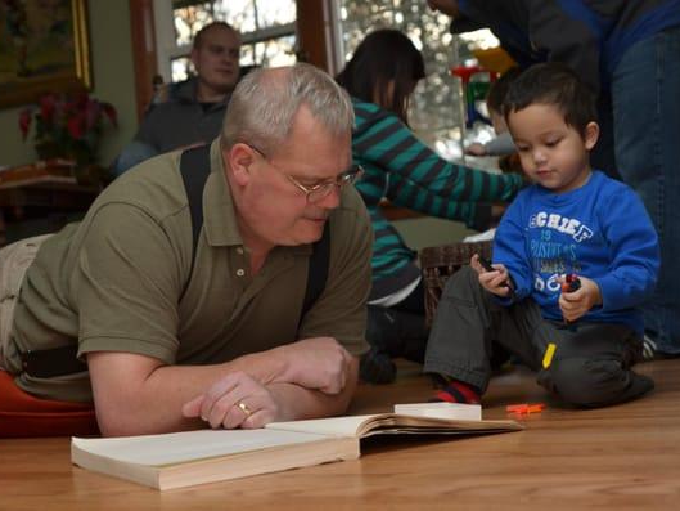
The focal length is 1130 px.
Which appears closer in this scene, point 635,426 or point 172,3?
point 635,426

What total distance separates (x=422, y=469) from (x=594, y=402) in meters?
0.76

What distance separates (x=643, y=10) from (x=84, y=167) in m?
3.31

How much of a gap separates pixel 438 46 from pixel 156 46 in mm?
1532

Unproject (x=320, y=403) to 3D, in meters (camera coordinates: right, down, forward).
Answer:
(-0.03, 0.24, 1.86)

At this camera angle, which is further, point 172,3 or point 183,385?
point 172,3

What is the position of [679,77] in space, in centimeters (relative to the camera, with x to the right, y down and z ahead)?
(87, -45, 289)

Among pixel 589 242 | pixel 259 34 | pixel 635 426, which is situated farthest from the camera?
pixel 259 34

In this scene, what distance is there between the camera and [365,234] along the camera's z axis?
2019 mm

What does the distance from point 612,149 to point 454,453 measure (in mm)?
1863

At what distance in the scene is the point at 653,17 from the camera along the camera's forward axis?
286cm

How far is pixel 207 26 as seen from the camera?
14.4 feet

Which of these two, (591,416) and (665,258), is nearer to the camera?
(591,416)

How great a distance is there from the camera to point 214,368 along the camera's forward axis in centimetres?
175

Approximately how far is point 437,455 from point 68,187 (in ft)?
13.5

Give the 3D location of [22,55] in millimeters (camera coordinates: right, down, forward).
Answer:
(-1650, -1035, 5915)

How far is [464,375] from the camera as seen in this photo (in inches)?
83.6

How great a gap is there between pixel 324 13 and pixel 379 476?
4045 millimetres

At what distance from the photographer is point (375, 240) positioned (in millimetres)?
3146

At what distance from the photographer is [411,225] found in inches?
194

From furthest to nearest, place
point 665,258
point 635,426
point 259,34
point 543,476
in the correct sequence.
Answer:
point 259,34
point 665,258
point 635,426
point 543,476

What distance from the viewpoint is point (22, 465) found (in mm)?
1700

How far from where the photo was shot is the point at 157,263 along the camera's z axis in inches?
68.4
